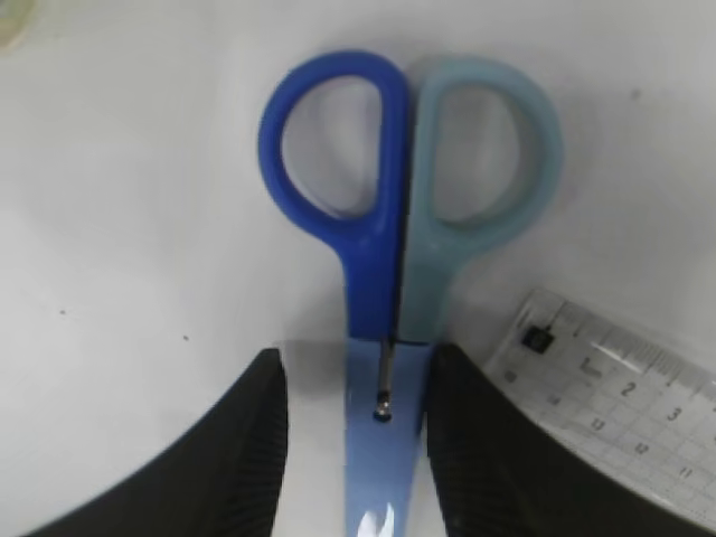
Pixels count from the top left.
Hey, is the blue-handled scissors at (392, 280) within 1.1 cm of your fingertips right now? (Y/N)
N
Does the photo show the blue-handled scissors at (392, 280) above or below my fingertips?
above
